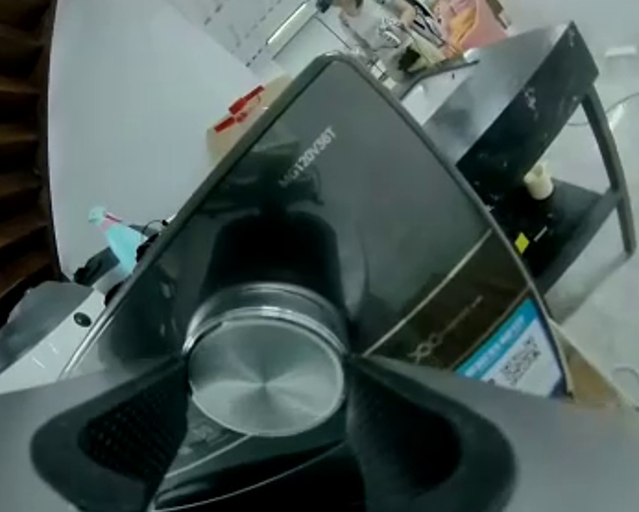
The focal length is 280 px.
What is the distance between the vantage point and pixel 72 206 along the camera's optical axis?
51.13 inches

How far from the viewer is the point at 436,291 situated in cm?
11.6

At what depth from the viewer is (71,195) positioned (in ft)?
4.164

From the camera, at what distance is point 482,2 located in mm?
1680

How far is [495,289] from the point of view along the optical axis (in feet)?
0.396

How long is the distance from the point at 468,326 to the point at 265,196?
0.106 metres

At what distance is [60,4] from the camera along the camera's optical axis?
78.0cm

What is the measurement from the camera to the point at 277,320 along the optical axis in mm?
90

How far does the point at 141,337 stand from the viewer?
11.1 cm

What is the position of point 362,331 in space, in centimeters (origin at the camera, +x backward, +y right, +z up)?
(-12.0, 1.9, -3.2)

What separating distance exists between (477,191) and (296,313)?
0.561 m

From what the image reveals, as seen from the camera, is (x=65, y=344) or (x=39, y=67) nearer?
(x=65, y=344)

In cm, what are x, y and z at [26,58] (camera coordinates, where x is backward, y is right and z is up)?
(-78.0, -157.5, 106.6)

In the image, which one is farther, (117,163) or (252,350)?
(117,163)

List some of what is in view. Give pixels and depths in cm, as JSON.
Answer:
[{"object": "round silver dial", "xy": [266, 372], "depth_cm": 9.6}]

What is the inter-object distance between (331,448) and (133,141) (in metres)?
1.701

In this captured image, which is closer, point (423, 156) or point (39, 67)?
point (423, 156)
